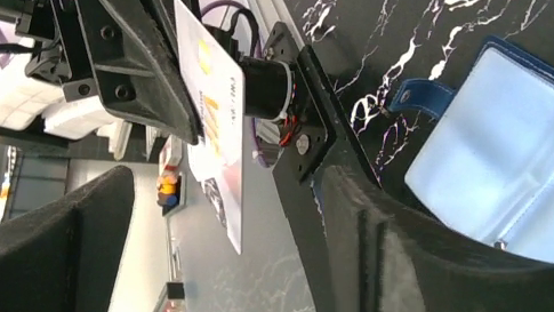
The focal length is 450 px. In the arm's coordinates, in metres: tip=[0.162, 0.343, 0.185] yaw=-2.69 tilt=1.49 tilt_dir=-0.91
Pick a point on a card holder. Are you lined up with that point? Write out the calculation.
Card holder: pixel (514, 168)
Going straight down, the gripper lands at: (238, 174)
Offset right in the picture ≈ -0.007 m (as if seen from straight overhead; perspective puts the point's pixel right of the landing spot)
Offset up in the picture ≈ 0.026 m
Picture right, in the arm's axes = (cos(yaw), sin(yaw)) = (cos(-2.69), sin(-2.69)) = (-0.900, -0.436)
Picture up, in the arm's axes = (-sin(yaw), cos(yaw)) = (0.436, -0.900)
Move = offset right · picture right + offset up · picture up = -0.007 · (-0.900, -0.436) + 0.026 · (0.436, -0.900) = (0.018, -0.020) m
Target = tip + move = (0.162, 0.343) + (0.018, -0.020) = (0.180, 0.323) m
Distance to move = √(0.018² + (-0.020)²) = 0.027 m
Lined up (within 0.02 m)? 0.027 ≥ 0.02, so no
